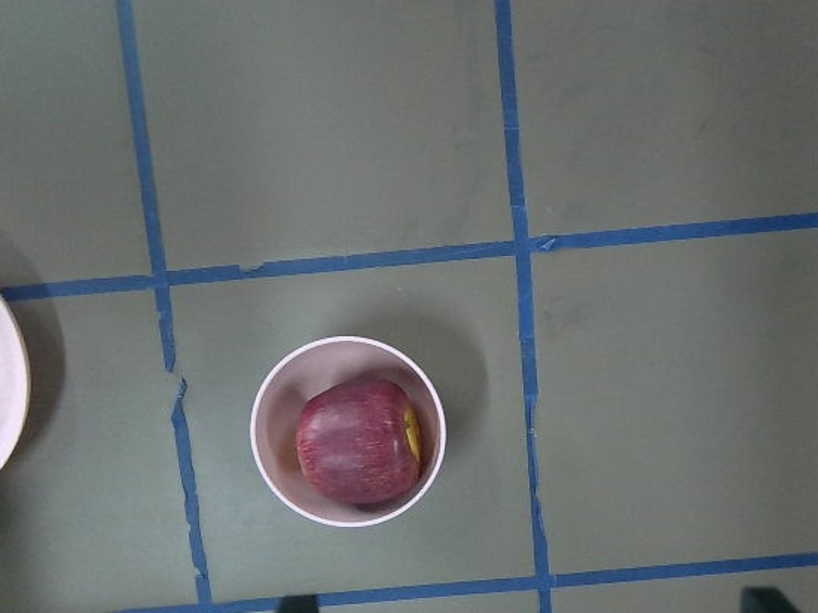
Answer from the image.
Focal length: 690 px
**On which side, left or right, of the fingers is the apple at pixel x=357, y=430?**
Should be left.

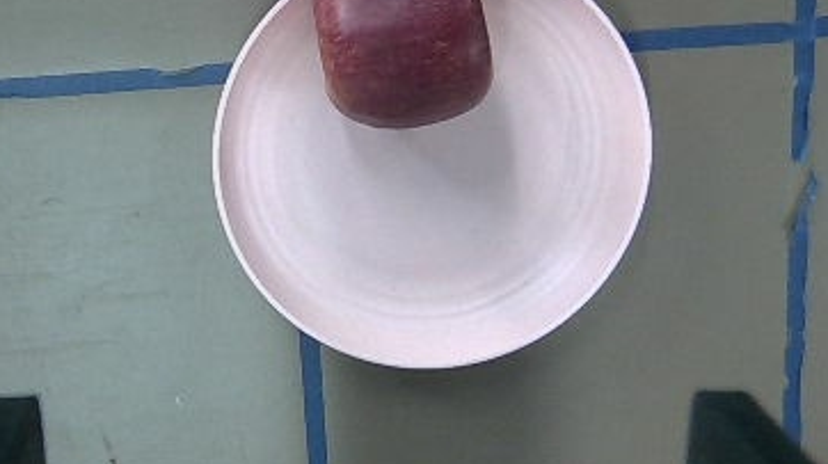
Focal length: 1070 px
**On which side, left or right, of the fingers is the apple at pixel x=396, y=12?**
Should be right.

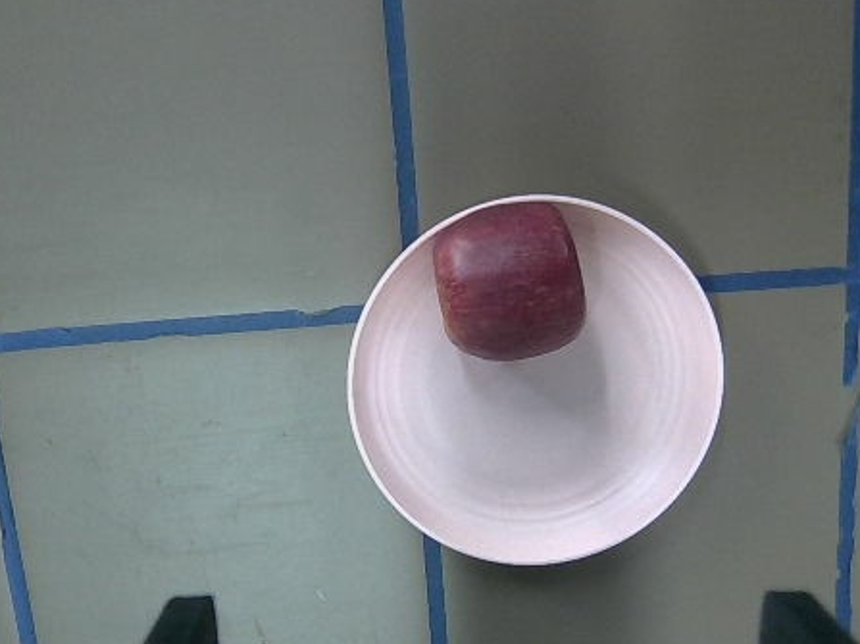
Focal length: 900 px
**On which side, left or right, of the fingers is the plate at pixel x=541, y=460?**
Should be right.

